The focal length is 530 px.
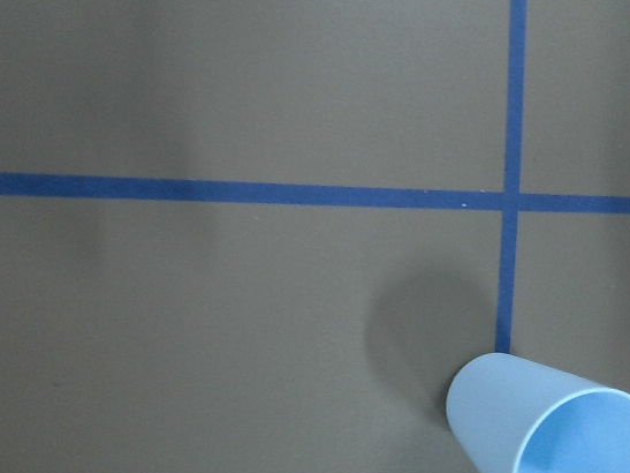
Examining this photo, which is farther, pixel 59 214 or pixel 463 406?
pixel 463 406

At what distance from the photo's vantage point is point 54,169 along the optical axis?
243 mm

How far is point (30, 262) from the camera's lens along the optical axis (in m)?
0.245

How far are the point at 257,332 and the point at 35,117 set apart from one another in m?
0.142

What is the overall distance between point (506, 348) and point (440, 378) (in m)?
0.043

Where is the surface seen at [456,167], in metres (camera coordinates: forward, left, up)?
(0.283, -0.076, 0.037)

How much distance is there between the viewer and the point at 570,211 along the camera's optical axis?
30.1 centimetres

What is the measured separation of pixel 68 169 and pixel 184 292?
0.077 meters

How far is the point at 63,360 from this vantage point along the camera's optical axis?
253mm

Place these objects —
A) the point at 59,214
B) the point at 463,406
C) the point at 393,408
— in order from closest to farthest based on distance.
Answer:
the point at 59,214 < the point at 463,406 < the point at 393,408

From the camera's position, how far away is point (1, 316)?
245 millimetres

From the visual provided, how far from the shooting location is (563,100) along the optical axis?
0.958 ft

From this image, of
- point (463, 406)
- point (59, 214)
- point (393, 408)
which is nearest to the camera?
point (59, 214)

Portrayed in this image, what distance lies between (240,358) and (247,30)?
0.159 metres

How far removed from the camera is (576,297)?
1.011 ft

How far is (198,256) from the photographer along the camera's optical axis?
260mm

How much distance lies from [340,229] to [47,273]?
0.455 ft

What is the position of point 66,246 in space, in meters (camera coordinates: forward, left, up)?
(0.248, 0.113, -0.004)

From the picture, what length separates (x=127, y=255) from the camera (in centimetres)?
25.4

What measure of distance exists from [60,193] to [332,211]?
127 millimetres

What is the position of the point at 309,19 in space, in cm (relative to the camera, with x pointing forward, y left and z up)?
(25.9, 0.3, 10.5)

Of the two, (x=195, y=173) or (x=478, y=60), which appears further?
(x=478, y=60)

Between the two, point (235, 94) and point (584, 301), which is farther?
point (584, 301)
